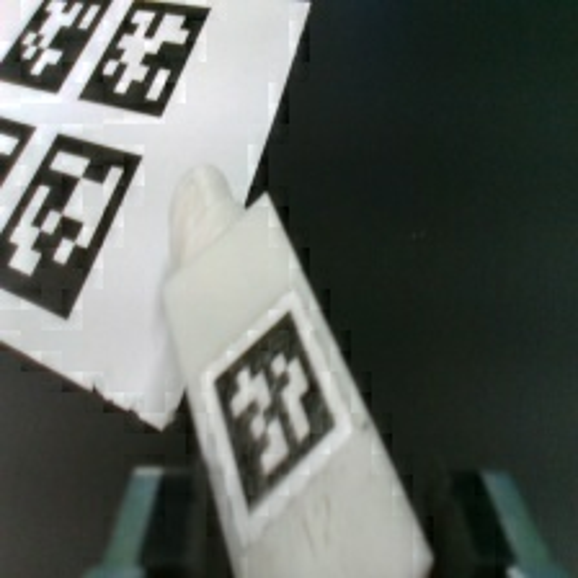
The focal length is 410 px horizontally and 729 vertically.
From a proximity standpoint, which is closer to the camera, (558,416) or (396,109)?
(558,416)

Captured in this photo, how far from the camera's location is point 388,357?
11.7cm

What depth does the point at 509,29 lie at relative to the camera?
162 mm

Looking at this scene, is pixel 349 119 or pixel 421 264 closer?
pixel 421 264

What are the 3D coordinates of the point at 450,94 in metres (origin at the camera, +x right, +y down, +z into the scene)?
(0.059, -0.040, 0.153)

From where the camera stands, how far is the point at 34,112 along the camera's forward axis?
0.193 meters

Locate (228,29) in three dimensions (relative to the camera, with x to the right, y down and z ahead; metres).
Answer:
(-0.031, -0.068, 0.193)

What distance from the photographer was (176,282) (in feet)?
0.340

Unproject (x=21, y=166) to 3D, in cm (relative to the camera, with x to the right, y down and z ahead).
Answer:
(-11.9, -2.9, 17.9)

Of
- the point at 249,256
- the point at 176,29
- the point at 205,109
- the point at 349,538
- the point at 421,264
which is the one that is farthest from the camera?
the point at 176,29

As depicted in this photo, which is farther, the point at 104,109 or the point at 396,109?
the point at 104,109

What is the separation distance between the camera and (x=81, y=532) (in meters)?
0.113

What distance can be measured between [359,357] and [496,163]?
6.3 cm

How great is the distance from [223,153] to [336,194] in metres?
0.048

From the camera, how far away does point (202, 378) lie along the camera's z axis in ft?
0.301

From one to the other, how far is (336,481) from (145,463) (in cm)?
6.5

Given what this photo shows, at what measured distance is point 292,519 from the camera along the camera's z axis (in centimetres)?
7.6

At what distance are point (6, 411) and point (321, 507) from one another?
113 mm

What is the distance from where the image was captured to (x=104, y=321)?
0.139m

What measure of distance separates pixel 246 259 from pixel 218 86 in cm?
9.0

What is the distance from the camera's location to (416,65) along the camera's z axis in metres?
0.162

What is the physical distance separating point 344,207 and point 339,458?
7.1 cm

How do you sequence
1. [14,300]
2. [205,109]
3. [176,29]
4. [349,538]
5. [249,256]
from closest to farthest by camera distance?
[349,538]
[249,256]
[14,300]
[205,109]
[176,29]
